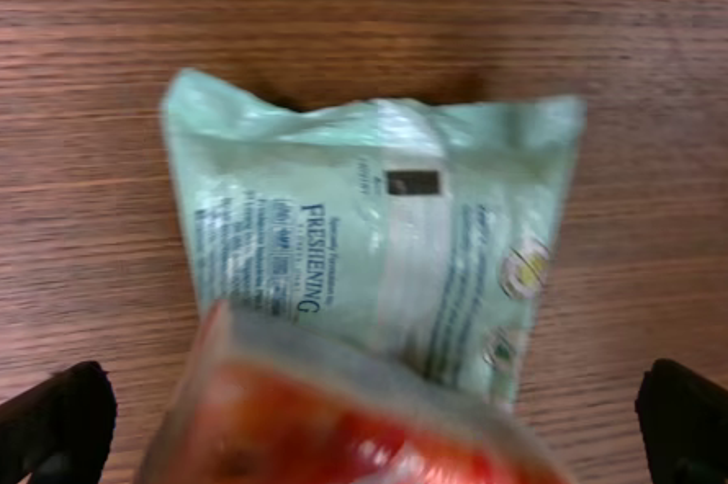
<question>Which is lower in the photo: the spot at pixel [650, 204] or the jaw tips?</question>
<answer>the jaw tips</answer>
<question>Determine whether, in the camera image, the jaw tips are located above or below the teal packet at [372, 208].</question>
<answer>below</answer>
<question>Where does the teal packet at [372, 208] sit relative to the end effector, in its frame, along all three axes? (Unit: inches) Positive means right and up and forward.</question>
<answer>(0.0, 1.1, 0.7)</answer>
